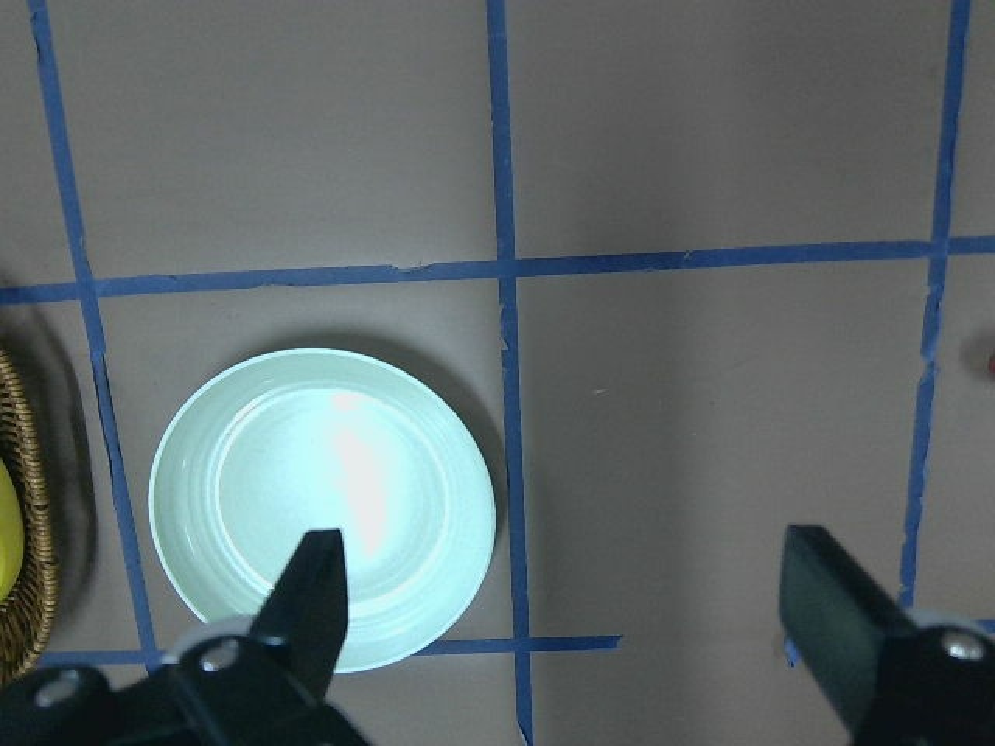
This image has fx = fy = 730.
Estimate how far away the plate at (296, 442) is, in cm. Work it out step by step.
True size ≈ 19.6 cm
Opposite edges: (162, 441), (487, 565)
Size in pixels = √((487 - 162)² + (565 - 441)²) = 348 px
Distance from the camera = focal length × true size / size in pixels = 730 × 19.6 / 348 = 41.1 cm
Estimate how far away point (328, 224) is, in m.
0.402
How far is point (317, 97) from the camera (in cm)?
38.7
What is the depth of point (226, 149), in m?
0.393
